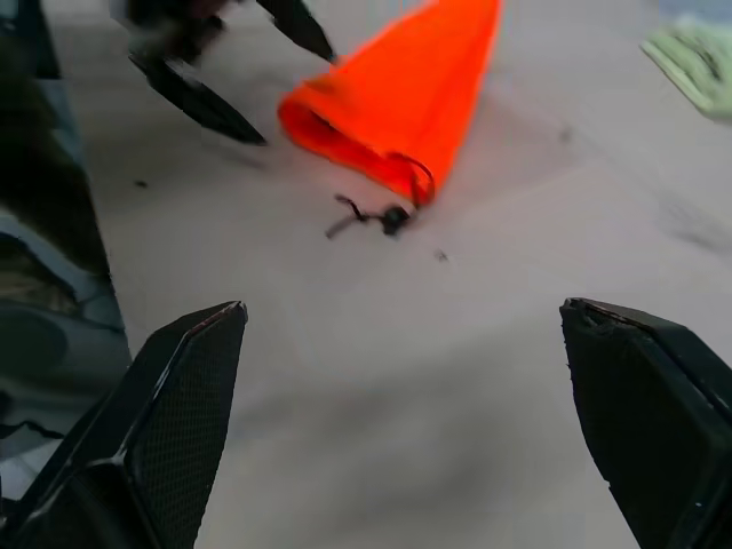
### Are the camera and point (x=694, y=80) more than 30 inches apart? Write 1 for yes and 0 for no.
0

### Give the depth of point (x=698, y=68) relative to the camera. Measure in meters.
Approximately 0.474 meters.

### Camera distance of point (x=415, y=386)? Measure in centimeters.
Approximately 20.4 centimeters.

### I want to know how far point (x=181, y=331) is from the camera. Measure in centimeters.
Approximately 7.7 centimeters.

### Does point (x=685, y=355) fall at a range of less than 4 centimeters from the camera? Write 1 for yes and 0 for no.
0

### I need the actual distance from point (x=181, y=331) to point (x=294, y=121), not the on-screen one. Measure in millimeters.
Approximately 267 millimeters.

